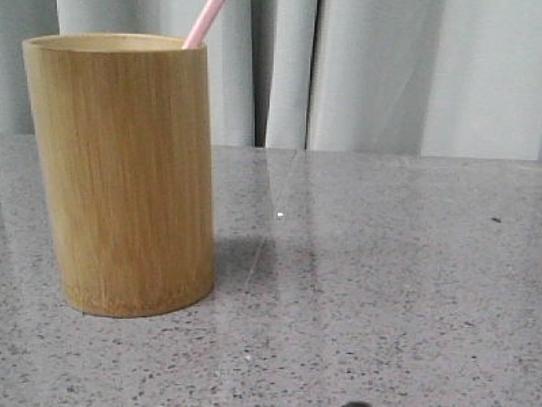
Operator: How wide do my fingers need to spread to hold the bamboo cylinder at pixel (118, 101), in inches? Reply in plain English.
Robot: The estimated width of the bamboo cylinder at pixel (118, 101) is 3.0 inches.
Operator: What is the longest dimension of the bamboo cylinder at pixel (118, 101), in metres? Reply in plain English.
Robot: The longest visible dimension of the bamboo cylinder at pixel (118, 101) is 0.146 metres.
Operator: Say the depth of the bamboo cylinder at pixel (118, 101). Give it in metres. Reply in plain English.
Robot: The depth of the bamboo cylinder at pixel (118, 101) is 0.290 metres.
